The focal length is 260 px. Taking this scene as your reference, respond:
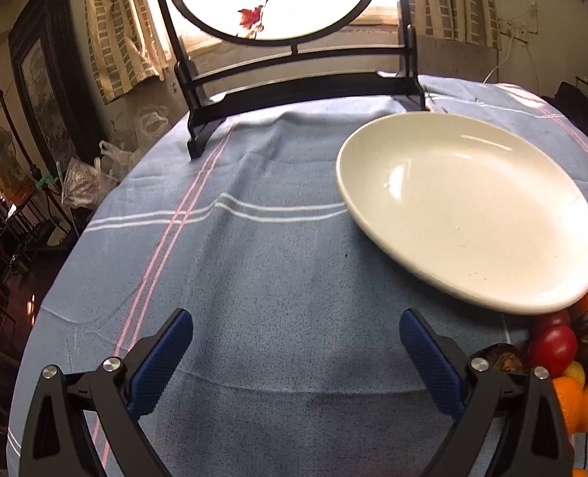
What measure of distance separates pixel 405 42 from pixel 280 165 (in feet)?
0.887

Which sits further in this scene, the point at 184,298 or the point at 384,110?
the point at 384,110

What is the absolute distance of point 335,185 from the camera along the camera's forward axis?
232 millimetres

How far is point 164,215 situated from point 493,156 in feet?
1.234

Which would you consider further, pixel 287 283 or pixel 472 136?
pixel 472 136

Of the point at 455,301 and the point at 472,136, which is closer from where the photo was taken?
the point at 455,301

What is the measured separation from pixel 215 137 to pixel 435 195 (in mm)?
328

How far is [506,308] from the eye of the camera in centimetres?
9.3

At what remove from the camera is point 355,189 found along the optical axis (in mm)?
186

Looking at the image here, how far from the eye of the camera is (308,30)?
271mm

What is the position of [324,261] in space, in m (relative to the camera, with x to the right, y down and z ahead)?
(0.021, 0.016, 0.175)

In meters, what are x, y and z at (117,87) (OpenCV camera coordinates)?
(-0.711, -0.610, 0.704)

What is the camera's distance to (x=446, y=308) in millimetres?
133

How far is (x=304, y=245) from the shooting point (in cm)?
18.9

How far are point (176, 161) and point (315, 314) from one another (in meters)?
0.312

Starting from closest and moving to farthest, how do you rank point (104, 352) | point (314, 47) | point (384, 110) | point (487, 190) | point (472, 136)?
point (104, 352) < point (487, 190) < point (472, 136) < point (384, 110) < point (314, 47)

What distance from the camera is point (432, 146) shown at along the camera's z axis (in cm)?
23.4

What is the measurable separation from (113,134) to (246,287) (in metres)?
1.527

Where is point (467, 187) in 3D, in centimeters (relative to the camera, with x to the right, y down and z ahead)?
(16.1, -4.8, 19.4)

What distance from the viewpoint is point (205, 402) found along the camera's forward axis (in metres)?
0.118

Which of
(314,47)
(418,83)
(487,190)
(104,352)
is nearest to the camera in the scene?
(104,352)

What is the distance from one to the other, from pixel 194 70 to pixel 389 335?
0.446 metres

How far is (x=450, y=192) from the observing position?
193 mm
